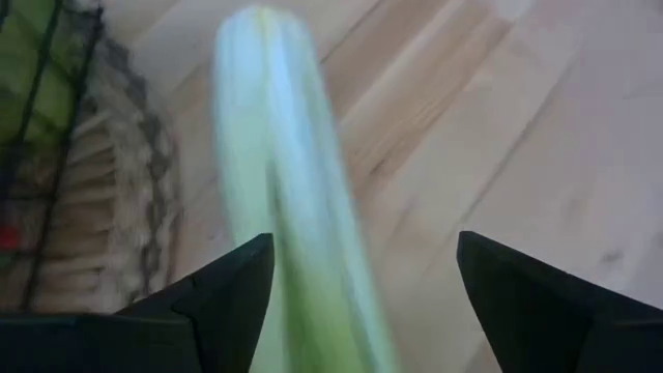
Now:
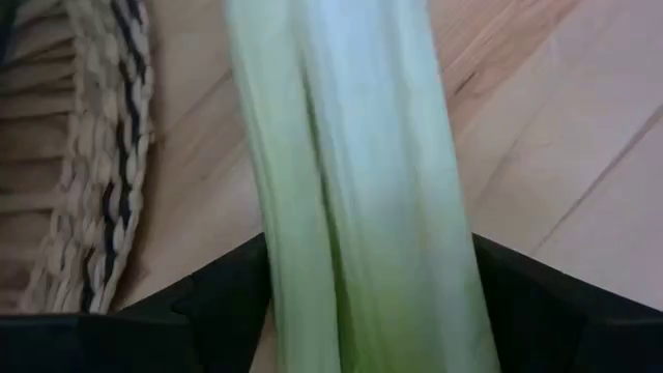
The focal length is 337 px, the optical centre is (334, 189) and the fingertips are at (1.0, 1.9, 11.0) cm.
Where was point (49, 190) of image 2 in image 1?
[101, 254]
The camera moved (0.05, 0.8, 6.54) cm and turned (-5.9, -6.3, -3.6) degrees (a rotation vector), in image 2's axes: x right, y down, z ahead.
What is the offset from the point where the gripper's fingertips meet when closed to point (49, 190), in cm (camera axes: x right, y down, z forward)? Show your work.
In image 1: (101, 254)
Lens distortion: small
Without the rotation = (101, 254) rotated by (5.9, 6.3, 3.6) degrees = (152, 203)
Parallax in x = 152 - 49 = 103 px
Pixels from centre = 152 - 334 = -182 px
Depth = (focal length × move right - pixels from centre × move ahead) / parallax = (337 × 0.05 - (-182) × 6.54) / 103 = (16.85 - (-1190.28)) / 103 = 1207.13 / 103 = 11.7 cm
Right of the camera ≈ -10.1 cm
Down from the camera ≈ 0.0 cm
From the fingertips = (right, down, depth) - fingertips = (-10.1, 0.0, 11.7) - (1.0, 1.9, 11.0) = (-11.1, -1.9, 0.7) cm
Between the fingers? no
